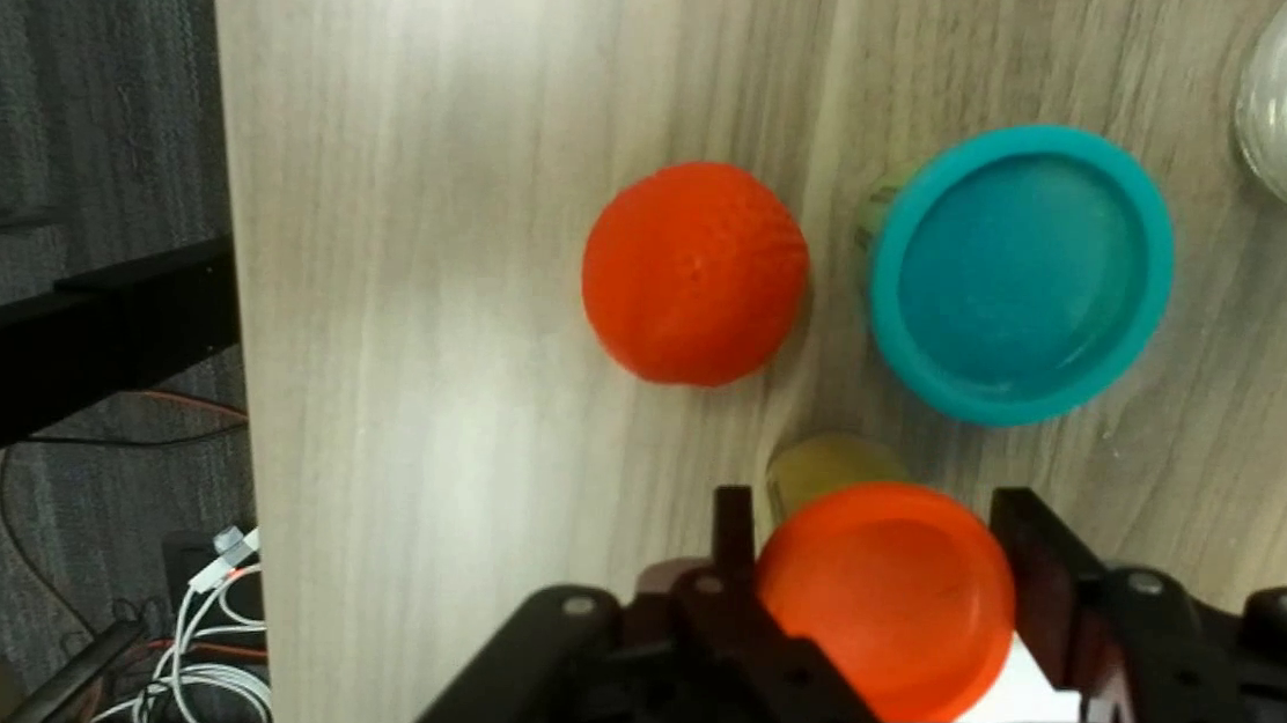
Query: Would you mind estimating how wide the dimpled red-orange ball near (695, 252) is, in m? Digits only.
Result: 0.04
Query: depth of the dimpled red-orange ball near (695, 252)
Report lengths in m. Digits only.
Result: 0.15
